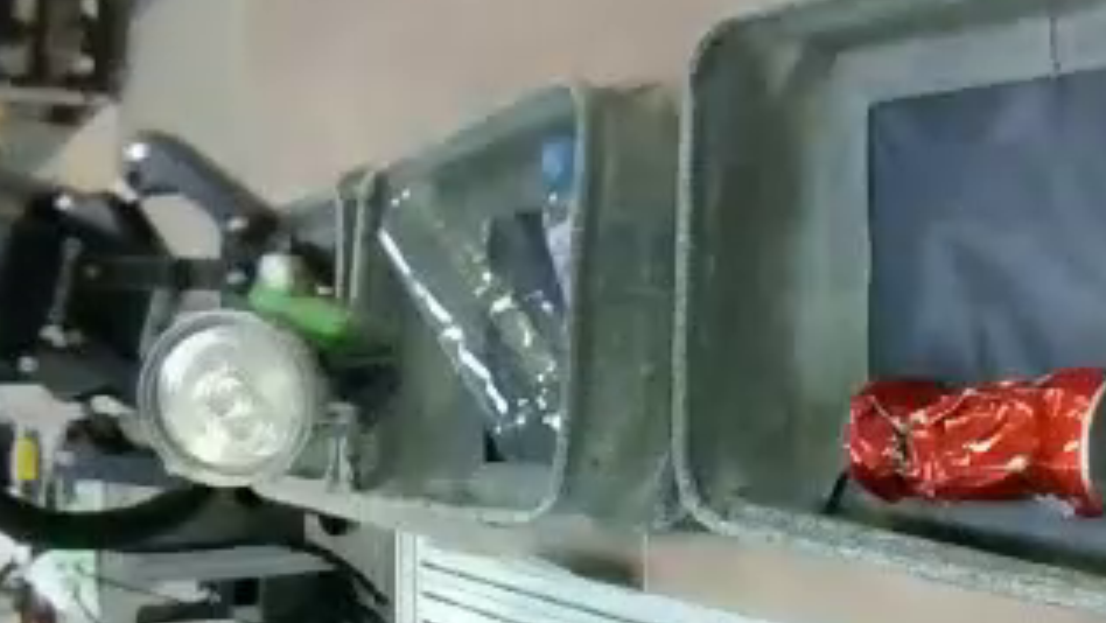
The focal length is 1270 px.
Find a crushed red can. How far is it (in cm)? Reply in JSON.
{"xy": [1065, 435], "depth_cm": 43.4}
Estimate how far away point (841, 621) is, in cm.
59.6
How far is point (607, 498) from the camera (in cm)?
60.3
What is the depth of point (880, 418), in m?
0.506
